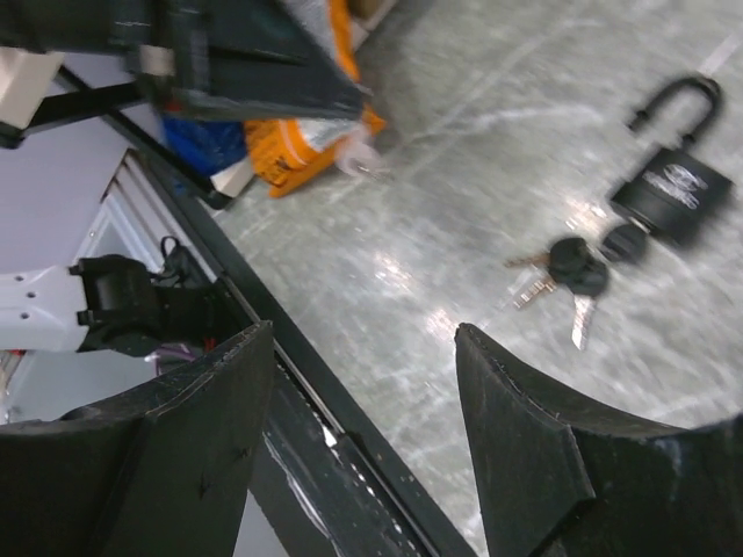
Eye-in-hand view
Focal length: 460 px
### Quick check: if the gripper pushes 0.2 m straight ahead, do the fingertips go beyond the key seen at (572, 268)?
Yes

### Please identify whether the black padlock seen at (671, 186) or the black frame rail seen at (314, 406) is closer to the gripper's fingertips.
black padlock

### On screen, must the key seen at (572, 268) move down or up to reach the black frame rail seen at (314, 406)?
down

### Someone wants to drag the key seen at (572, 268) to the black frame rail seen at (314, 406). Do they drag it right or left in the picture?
left

